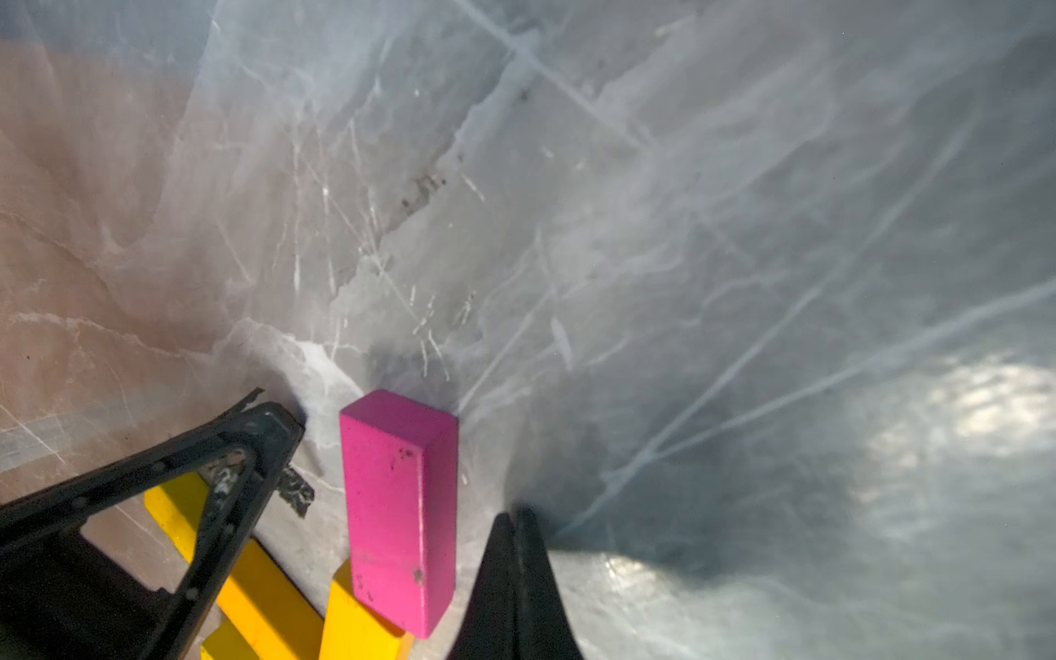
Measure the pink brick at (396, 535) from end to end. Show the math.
True size ≈ 6.4 cm
Edge pixels: (394, 623), (400, 395)
Apparent size = √((400 - 394)² + (623 - 395)²) = 228 px
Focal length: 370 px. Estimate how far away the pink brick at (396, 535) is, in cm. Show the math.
Depth = focal length × true size / apparent size = 370 × 6.4 / 228 = 10.4 cm
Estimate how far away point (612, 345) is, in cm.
7.5
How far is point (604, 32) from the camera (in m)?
0.06
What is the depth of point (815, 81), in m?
0.05
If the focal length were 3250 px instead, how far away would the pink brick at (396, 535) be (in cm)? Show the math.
Depth = focal length × true size / apparent size = 3250 × 6.4 / 228 = 91.2 cm
